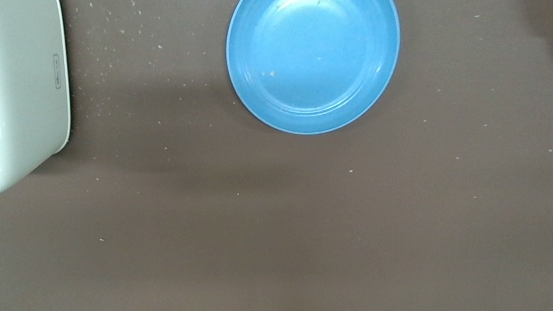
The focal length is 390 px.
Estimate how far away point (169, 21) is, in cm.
45.0
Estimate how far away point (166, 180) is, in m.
0.542
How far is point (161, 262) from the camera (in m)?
0.604
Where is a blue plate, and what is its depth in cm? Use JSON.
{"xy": [314, 37], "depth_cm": 45.2}
